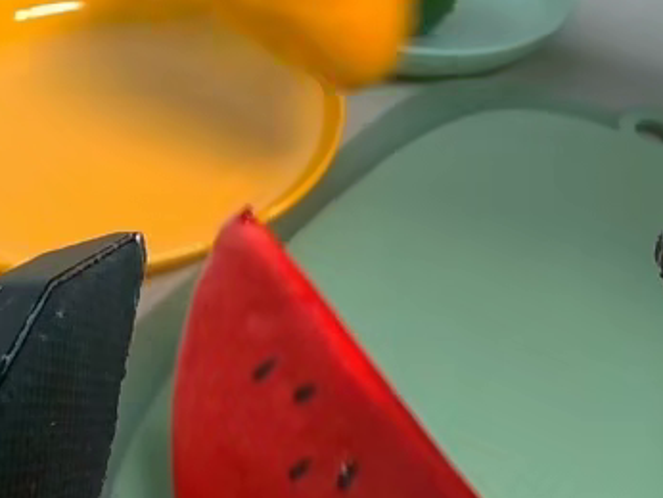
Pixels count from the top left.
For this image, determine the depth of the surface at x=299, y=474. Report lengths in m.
0.139 meters
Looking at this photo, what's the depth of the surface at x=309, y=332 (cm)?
14.1 centimeters
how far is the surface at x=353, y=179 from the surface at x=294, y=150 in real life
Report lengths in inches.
1.0 inches
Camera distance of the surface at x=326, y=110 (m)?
0.308 meters
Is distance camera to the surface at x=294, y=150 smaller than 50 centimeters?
Yes
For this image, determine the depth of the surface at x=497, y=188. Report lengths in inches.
11.5 inches
